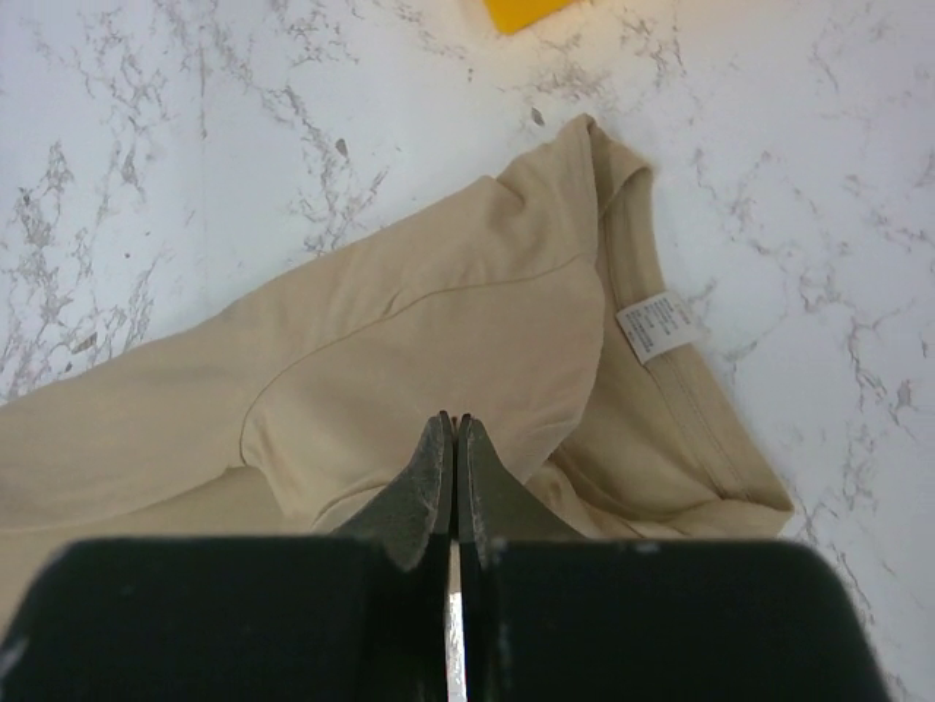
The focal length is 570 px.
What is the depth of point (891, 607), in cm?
23.1
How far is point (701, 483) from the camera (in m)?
0.258
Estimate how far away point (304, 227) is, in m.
0.366
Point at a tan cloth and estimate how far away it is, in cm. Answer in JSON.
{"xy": [475, 307], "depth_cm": 28.5}
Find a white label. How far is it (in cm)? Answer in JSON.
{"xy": [658, 325], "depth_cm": 27.4}
